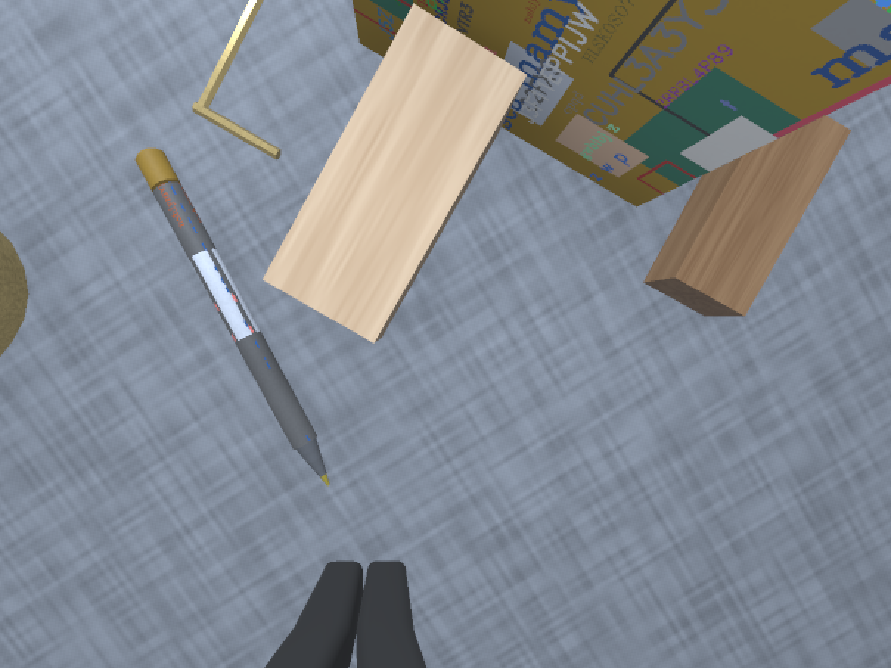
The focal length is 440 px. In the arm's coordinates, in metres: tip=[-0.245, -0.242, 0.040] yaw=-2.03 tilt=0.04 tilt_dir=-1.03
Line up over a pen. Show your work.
Pen: pixel (230, 305)
Where the gripper would land: (379, 491)
Gap right in the image ≈ -0.045 m
Gap up in the image ≈ 0.064 m
Image right, in the arm's axes = (cos(yaw), sin(yaw)) = (cos(-2.03), sin(-2.03)) = (-0.443, -0.896)
Image up, in the arm's axes = (-sin(yaw), cos(yaw)) = (0.896, -0.443)
Move = gap right * image right + gap up * image up = -0.045 * (-0.443, -0.896) + 0.064 * (0.896, -0.443) = (0.077, 0.012) m
Goal = tip + move = (-0.245, -0.242) + (0.077, 0.012) = (-0.168, -0.230) m
Length of the move = sqrt(0.077^2 + 0.012^2) = 0.078 m
Lined up before the move (within 0.02 m)? 0.078 >= 0.02, so no
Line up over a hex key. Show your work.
Hex key: pixel (217, 80)
Where the gripper would land: (379, 491)
Gap right in the image ≈ -0.048 m
Gap up in the image ≈ 0.133 m
Image right, in the arm's axes = (cos(yaw), sin(yaw)) = (cos(-2.03), sin(-2.03)) = (-0.443, -0.896)
Image up, in the arm's axes = (-sin(yaw), cos(yaw)) = (0.896, -0.443)
Move = gap right * image right + gap up * image up = -0.048 * (-0.443, -0.896) + 0.133 * (0.896, -0.443) = (0.140, -0.016) m
Goal = tip + move = (-0.245, -0.242) + (0.140, -0.016) = (-0.105, -0.258) m
Length of the move = sqrt(0.140^2 + (-0.016)^2) = 0.141 m
Lined up before the move (within 0.02 m)? 0.141 >= 0.02, so no
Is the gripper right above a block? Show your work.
Block: pixel (396, 176)
Where the gripper would land: (379, 491)
Gap right in the image ≈ 0.008 m
Gap up in the image ≈ 0.094 m
Image right, in the arm's axes = (cos(yaw), sin(yaw)) = (cos(-2.03), sin(-2.03)) = (-0.443, -0.896)
Image up, in the arm's axes = (-sin(yaw), cos(yaw)) = (0.896, -0.443)
Move = gap right * image right + gap up * image up = 0.008 * (-0.443, -0.896) + 0.094 * (0.896, -0.443) = (0.081, -0.049) m
Goal = tip + move = (-0.245, -0.242) + (0.081, -0.049) = (-0.164, -0.291) m
Length of the move = sqrt(0.081^2 + (-0.049)^2) = 0.095 m
Lined up (within 0.02 m)? 0.095 >= 0.02, so no
